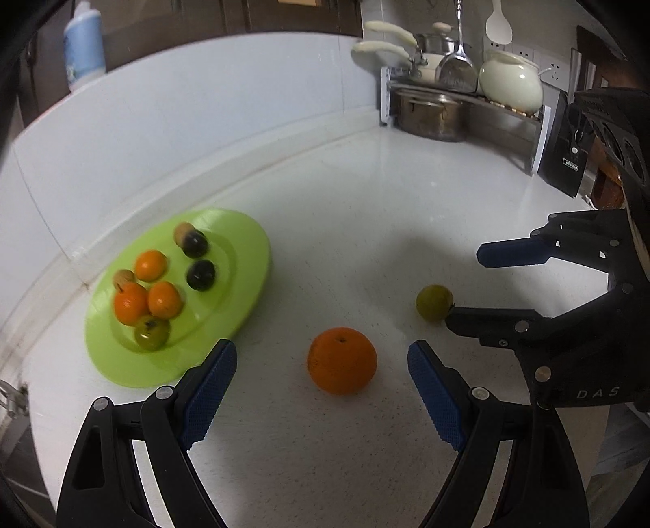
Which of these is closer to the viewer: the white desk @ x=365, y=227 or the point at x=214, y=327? point at x=214, y=327
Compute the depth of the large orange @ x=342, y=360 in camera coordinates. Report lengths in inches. 5.0
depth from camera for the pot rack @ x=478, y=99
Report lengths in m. 0.344
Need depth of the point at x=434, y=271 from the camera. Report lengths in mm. 208
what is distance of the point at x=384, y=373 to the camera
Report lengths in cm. 15.1
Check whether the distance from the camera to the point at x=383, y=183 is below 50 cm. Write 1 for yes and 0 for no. 1
